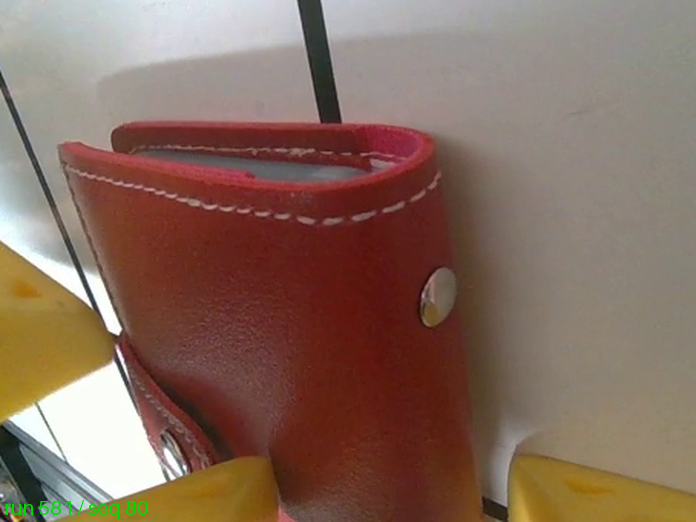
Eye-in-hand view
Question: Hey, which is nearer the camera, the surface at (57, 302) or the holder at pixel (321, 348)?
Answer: the holder at pixel (321, 348)

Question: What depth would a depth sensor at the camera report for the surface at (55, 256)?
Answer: 0.169 meters

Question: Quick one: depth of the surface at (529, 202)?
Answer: 0.067 meters

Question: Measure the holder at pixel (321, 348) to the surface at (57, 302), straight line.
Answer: 0.073 meters

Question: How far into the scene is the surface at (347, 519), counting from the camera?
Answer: 0.084 meters

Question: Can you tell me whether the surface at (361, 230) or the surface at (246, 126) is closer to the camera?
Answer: the surface at (361, 230)

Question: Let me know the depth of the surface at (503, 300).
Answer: 0.076 meters

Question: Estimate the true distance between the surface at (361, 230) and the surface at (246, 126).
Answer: 0.036 meters

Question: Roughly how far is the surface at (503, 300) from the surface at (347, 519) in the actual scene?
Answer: 0.037 meters

